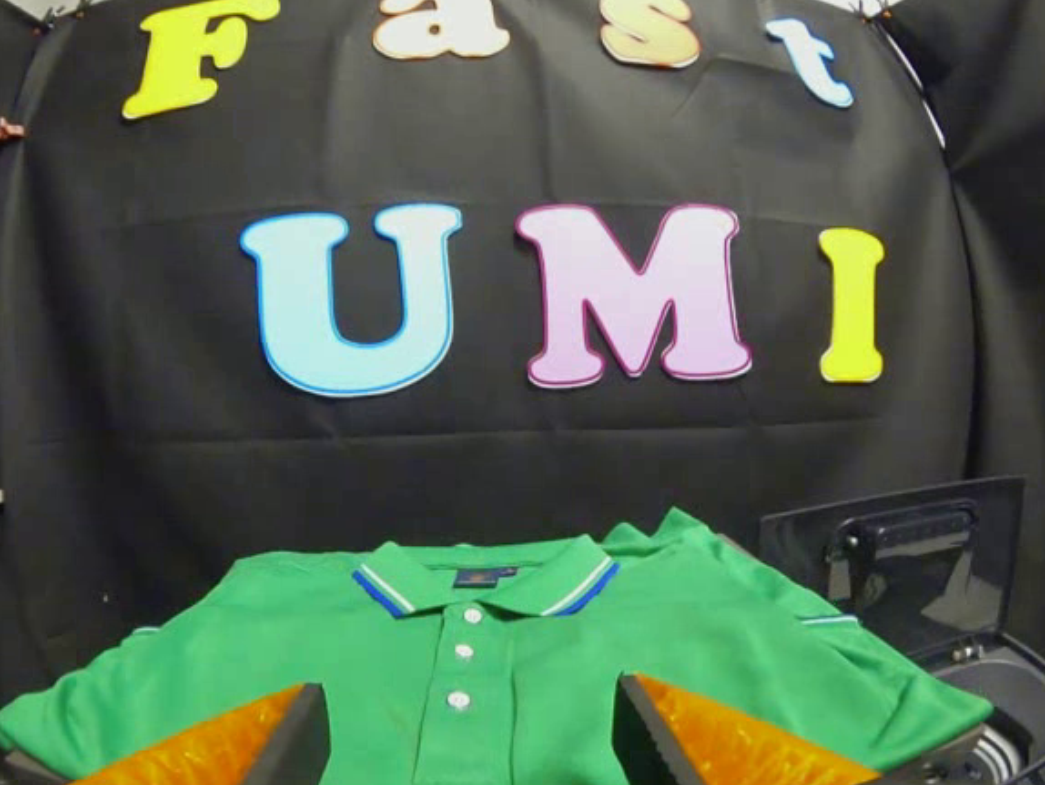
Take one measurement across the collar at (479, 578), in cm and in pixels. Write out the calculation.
Physical size ~ 15.3 cm
Edge pixels: (359, 583), (612, 574)
Size in pixels = sqrt((612 - 359)**2 + (583 - 574)**2) = 253 px
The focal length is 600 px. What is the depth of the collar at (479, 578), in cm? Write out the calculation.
Depth = focal length * physical size / size in pixels = 600 * 15.3 / 253 = 36.3 cm
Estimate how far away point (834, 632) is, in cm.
22.9
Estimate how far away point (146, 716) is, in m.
0.20
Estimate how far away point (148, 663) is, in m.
0.24
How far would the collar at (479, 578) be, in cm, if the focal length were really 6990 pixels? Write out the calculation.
Depth = focal length * physical size / size in pixels = 6990 * 15.3 / 253 = 422.7 cm
